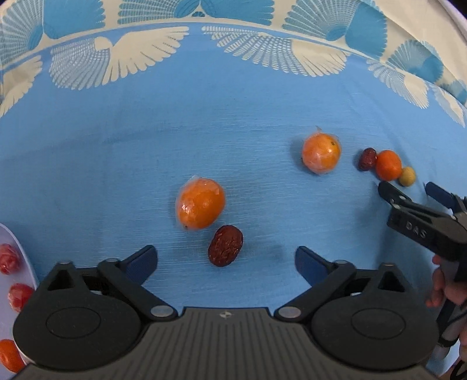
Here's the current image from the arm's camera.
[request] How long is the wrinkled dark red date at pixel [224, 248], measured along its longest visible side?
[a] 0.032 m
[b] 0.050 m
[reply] a
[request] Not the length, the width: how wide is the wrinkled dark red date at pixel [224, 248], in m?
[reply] 0.021 m
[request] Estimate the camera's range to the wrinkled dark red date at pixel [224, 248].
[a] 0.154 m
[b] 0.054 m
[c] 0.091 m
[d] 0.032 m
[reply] a
